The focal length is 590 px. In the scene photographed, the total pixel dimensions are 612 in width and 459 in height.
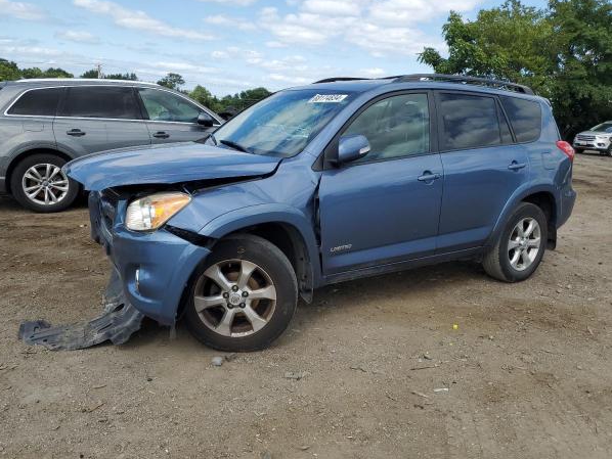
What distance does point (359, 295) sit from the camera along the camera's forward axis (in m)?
4.87

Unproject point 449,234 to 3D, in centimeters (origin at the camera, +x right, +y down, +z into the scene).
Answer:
(114, 4, 467)

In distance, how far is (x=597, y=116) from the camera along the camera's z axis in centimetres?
3906

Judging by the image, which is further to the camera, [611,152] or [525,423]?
[611,152]

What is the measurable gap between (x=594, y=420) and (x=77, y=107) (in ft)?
24.1

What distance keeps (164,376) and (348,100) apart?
7.39 feet

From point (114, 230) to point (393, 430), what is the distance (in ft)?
6.58

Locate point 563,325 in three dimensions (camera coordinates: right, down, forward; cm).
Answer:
(193, 72, 442)

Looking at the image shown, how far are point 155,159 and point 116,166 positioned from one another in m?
0.25

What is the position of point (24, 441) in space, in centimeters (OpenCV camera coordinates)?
(-133, 100, 278)

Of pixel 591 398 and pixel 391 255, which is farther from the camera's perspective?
pixel 391 255

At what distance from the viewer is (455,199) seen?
4.59m

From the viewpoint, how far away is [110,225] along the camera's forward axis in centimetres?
397

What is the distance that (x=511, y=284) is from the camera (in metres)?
5.30

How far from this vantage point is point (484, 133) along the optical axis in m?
4.92

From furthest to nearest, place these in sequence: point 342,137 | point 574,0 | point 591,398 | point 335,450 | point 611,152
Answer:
1. point 574,0
2. point 611,152
3. point 342,137
4. point 591,398
5. point 335,450

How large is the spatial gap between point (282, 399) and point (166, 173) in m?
1.46

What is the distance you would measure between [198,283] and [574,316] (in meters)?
2.97

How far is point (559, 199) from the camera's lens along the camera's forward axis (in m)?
5.39

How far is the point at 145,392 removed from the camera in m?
3.27

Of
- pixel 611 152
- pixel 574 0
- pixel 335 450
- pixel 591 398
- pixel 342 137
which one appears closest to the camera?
pixel 335 450

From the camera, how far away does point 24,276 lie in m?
5.19

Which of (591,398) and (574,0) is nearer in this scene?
(591,398)
